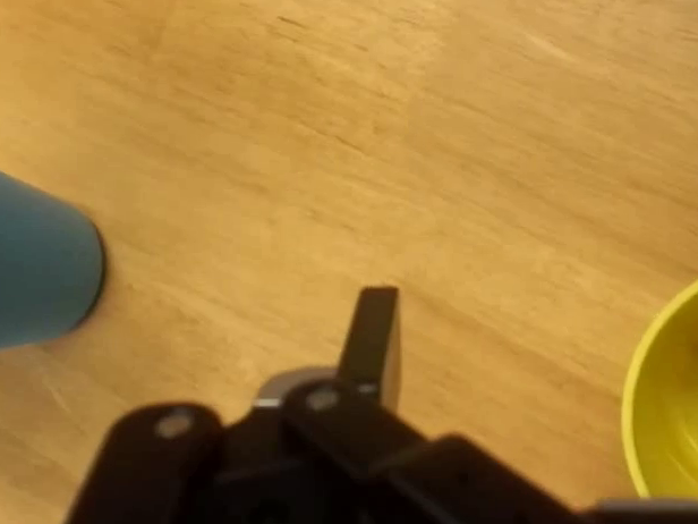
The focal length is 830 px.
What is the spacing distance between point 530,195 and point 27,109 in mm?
211

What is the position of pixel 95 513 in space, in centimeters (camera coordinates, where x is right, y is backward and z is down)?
(-2.7, -9.7, 2.7)

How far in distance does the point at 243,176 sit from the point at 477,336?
4.28 inches

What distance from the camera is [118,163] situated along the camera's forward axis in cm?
34.2

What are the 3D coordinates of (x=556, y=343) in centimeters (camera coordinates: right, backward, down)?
(7.0, -27.6, 2.8)

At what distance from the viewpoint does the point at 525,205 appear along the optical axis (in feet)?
0.930

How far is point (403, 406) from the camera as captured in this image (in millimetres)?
293

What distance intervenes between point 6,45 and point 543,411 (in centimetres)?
26.6

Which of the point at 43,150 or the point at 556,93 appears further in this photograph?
the point at 43,150

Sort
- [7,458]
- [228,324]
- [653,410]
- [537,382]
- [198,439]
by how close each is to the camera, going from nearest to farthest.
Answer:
[198,439] < [653,410] < [537,382] < [228,324] < [7,458]

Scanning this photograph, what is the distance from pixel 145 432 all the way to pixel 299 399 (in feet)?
0.066

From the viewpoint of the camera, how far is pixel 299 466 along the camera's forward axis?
0.114 meters

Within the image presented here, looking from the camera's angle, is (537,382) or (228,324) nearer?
(537,382)

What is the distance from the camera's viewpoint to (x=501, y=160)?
0.944 feet

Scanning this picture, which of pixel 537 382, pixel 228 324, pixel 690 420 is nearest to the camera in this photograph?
pixel 690 420

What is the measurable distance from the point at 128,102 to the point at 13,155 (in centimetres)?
5.5

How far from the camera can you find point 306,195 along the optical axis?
313 millimetres

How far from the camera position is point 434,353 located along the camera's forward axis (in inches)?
11.45

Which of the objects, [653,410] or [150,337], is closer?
[653,410]

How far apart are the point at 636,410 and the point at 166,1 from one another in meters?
0.248

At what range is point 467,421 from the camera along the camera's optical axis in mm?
285

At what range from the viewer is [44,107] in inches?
14.04

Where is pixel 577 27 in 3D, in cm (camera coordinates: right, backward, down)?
(8.0, -28.2, -8.3)
